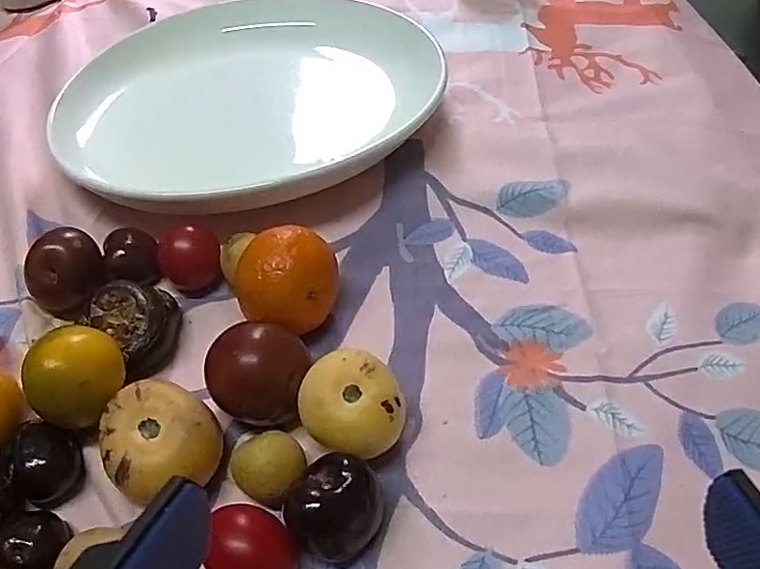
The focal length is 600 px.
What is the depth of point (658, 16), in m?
0.49
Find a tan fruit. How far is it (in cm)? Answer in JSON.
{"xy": [158, 434], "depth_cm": 18.2}
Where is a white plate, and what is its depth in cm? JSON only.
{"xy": [238, 103], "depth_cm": 35.4}
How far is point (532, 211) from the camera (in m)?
0.31
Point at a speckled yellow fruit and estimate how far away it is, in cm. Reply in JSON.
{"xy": [351, 400], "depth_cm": 19.5}
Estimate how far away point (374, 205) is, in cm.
30.8
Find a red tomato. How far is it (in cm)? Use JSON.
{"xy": [250, 556], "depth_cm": 16.4}
